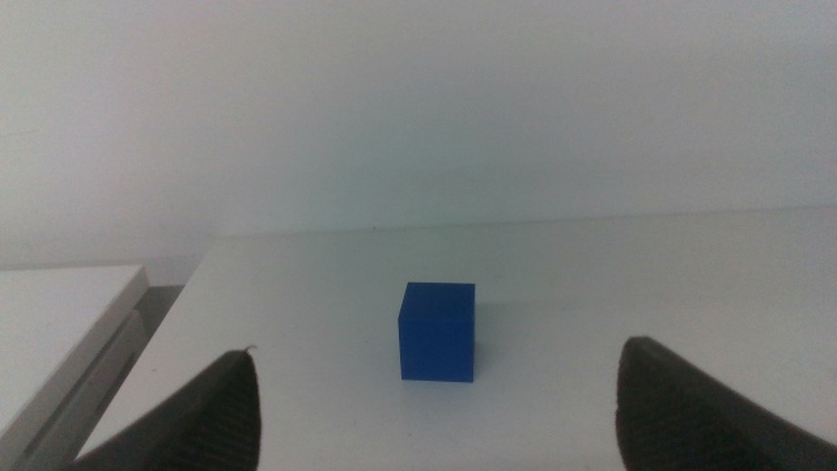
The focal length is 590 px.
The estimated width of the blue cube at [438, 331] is 0.05 metres.
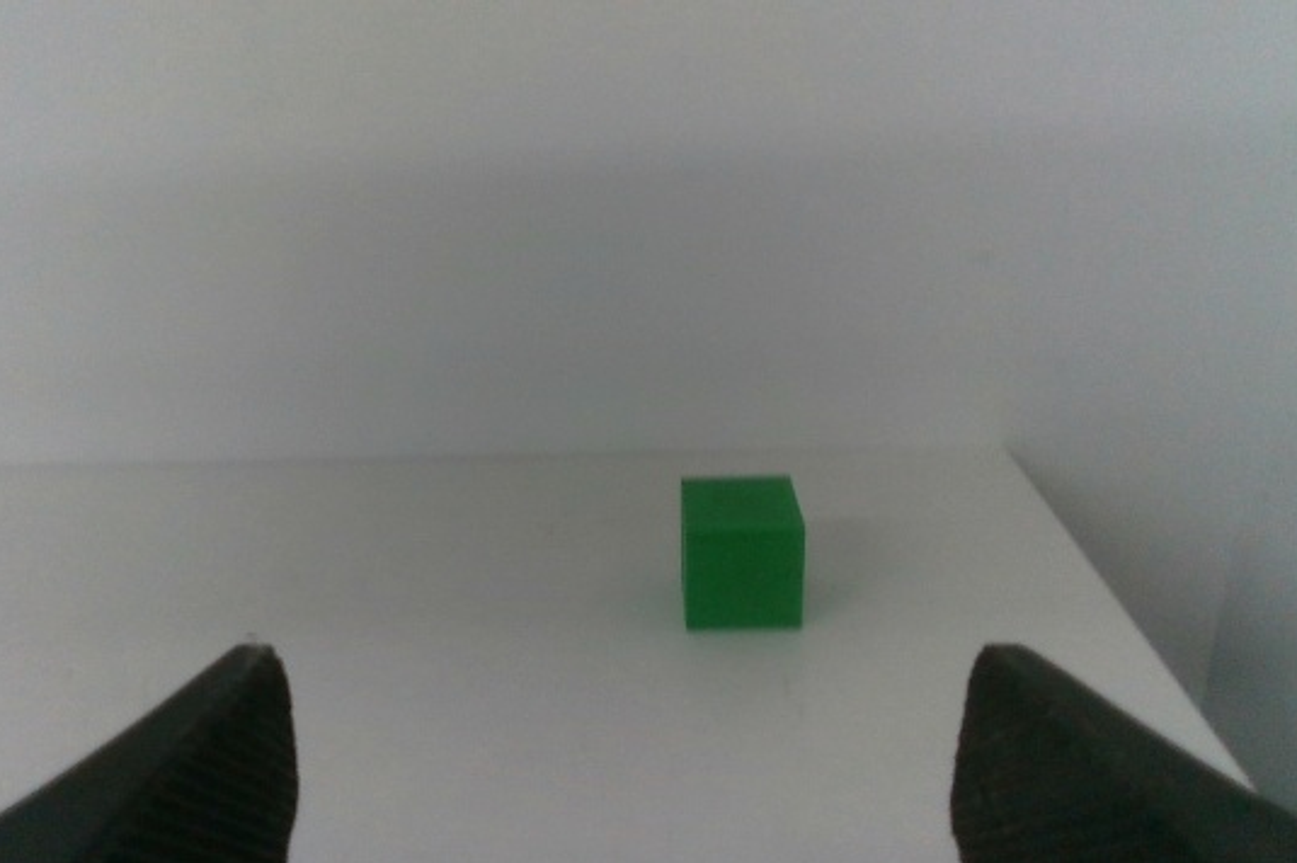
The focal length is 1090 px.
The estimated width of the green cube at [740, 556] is 0.05 metres.
